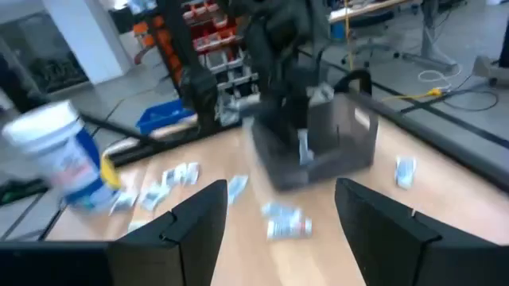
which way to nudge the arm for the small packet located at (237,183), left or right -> left
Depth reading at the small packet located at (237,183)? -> 48.5 cm
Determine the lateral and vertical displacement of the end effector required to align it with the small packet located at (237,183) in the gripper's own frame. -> 4.4 cm to the left, 18.3 cm down
